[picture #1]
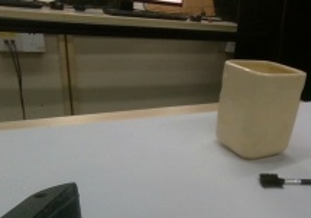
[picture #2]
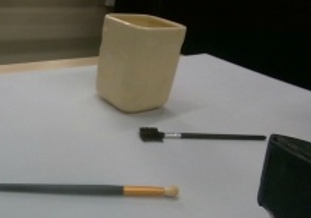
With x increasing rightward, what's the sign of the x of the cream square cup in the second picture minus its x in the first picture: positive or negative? negative
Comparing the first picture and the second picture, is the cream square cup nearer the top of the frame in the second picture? yes
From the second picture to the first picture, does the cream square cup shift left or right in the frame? right
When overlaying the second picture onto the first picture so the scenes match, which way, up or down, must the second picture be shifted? down
